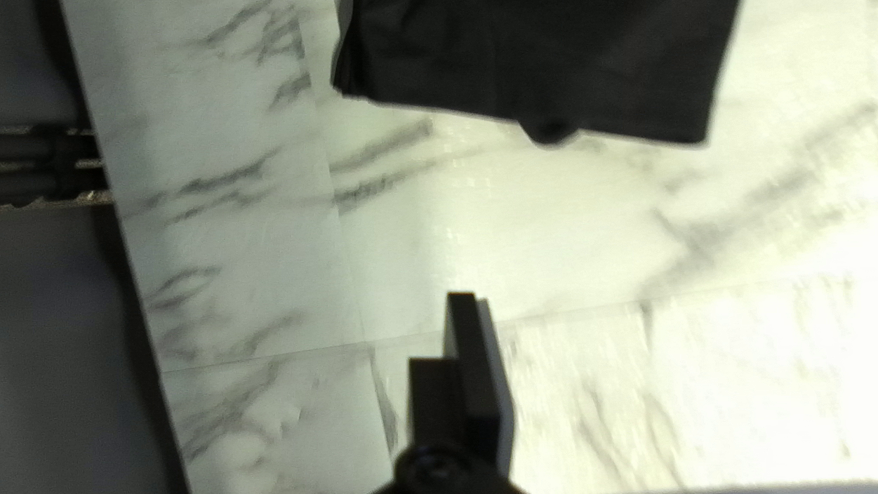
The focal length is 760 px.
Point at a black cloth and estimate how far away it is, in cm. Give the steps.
Position in the image: (554, 31)
Edges: (345, 36), (728, 37)
Apparent span = sqrt((728 - 345)**2 + (37 - 36)**2) = 383 px
Physical span ~ 21.4 cm
Distance = focal length * physical span / apparent span = 760 * 21.4 / 383 = 42.5 cm
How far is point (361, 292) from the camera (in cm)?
49.7
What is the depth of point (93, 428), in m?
0.50
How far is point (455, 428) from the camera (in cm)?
11.2
